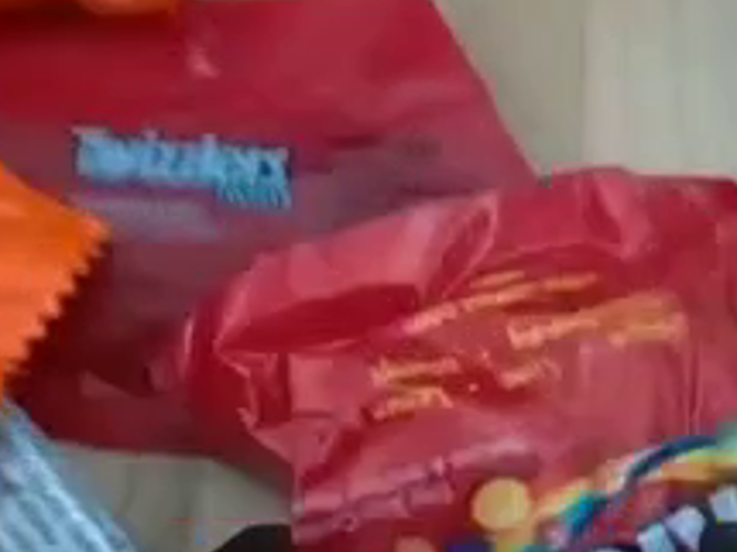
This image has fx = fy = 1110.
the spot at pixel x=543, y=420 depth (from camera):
11.1 centimeters.
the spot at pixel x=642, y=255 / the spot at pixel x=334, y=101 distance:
4.3 centimeters.
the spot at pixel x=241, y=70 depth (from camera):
14.2 centimeters.
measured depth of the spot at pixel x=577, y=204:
12.7 centimeters.
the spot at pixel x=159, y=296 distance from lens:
13.0 centimeters.
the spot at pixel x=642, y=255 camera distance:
12.3 centimeters.
